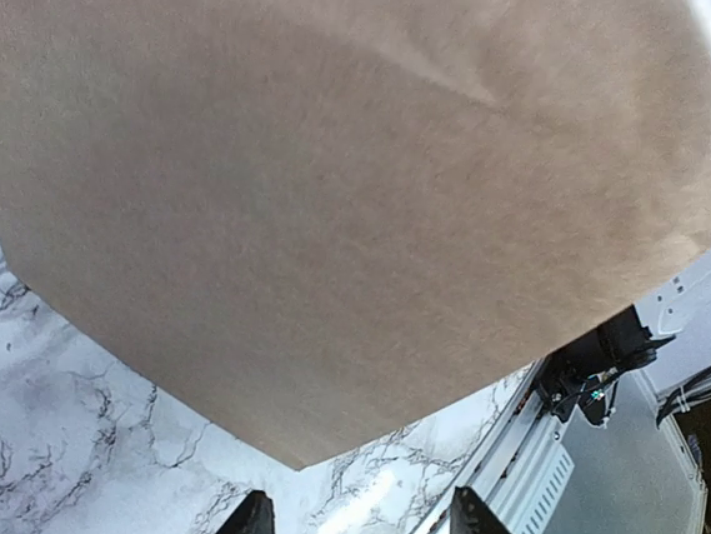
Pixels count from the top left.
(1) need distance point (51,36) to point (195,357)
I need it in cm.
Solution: 16.1
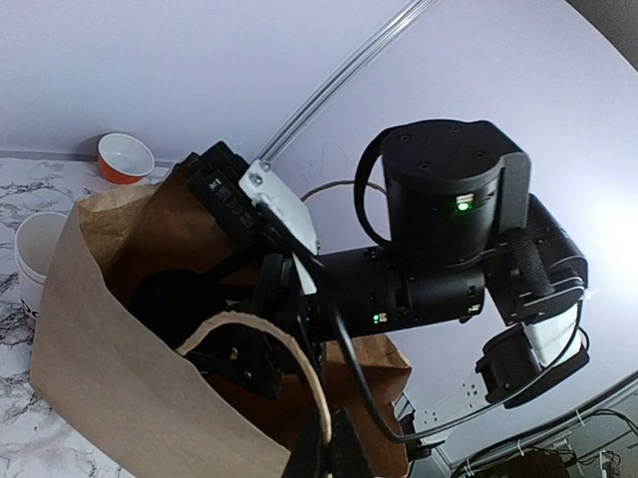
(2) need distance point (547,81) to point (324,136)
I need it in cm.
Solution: 56.9
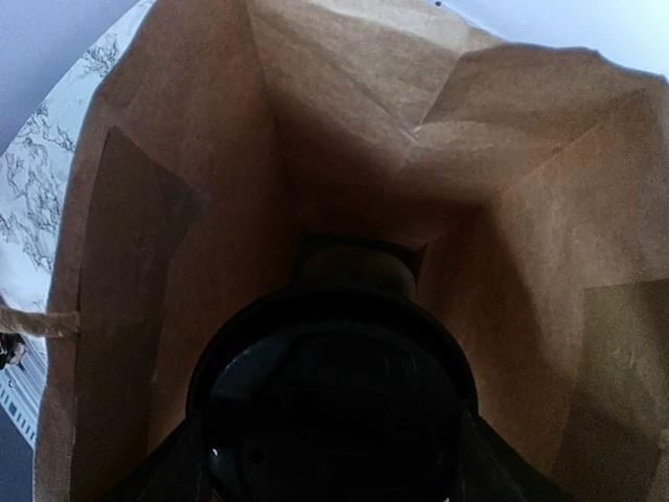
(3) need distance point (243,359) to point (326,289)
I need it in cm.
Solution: 2.9
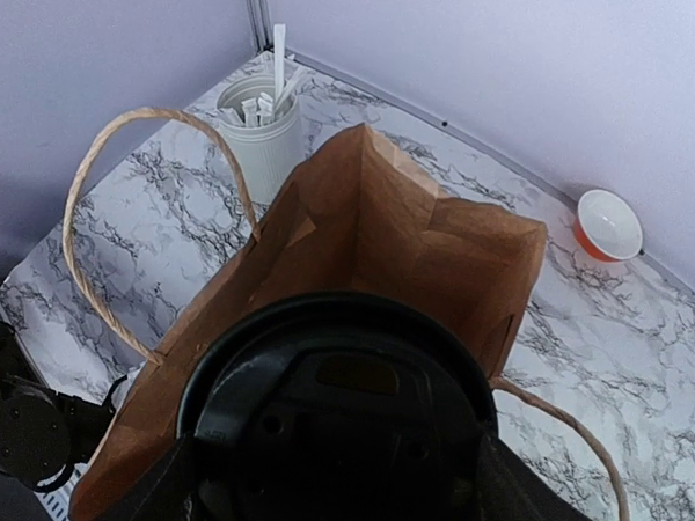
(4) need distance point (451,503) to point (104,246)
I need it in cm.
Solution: 60.5
